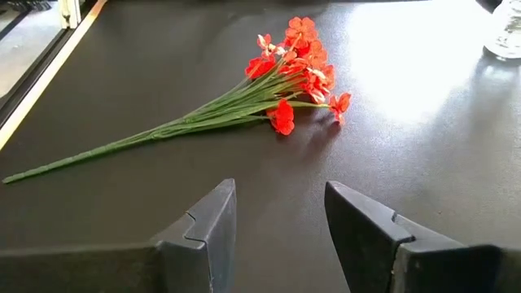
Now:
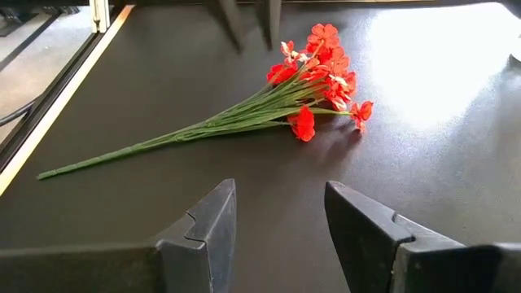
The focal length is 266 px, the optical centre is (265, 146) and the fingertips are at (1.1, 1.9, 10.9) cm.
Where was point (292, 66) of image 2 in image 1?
[270, 59]
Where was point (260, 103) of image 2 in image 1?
[239, 98]
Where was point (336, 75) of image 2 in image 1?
[314, 68]
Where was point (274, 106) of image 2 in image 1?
[253, 100]
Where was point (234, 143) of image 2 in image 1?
[213, 139]
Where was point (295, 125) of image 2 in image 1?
[275, 119]
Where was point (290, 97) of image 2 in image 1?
[268, 91]
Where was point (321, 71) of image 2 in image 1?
[299, 64]
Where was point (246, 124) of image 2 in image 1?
[225, 120]
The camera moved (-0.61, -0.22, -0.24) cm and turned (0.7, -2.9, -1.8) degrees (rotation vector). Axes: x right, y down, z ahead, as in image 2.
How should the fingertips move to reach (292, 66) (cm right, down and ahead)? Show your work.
Match in image 1: (270, 59)
Lens distortion: small
Without the rotation = (270, 59) rotated by (-0.7, 2.9, 1.8) degrees = (286, 63)
Parallax in x = 286 − 292 = -6 px, too small to triangulate
Estimated depth ≈ 27.0 cm
Right of the camera = (x − centre x) × depth ÷ focal length = (292 − 265) × 27.0 ÷ 266 = 2.7 cm
Down from the camera = (y − centre y) × depth ÷ focal length = (66 − 146) × 27.0 ÷ 266 = -8.1 cm
Offset = (right, down, depth) − fingertips = (2.7, -8.1, 27.0) − (1.1, 1.9, 10.9) = (1.6, -10.0, 16.1) cm
If I closed now, would that point be between the fingertips? no
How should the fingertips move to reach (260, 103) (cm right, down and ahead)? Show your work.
Match in image 1: (239, 98)
Lens distortion: small
Without the rotation = (239, 98) rotated by (-0.7, 2.9, 1.8) degrees = (254, 101)
Parallax in x = 254 − 260 = -6 px, too small to triangulate
Estimated depth ≈ 27.3 cm
Right of the camera = (x − centre x) × depth ÷ focal length = (260 − 265) × 27.3 ÷ 266 = -0.5 cm
Down from the camera = (y − centre y) × depth ÷ focal length = (103 − 146) × 27.3 ÷ 266 = -4.4 cm
Offset = (right, down, depth) − fingertips = (-0.5, -4.4, 27.3) − (1.1, 1.9, 10.9) = (-1.6, -6.3, 16.4) cm
If I closed now, would that point be between the fingertips? no
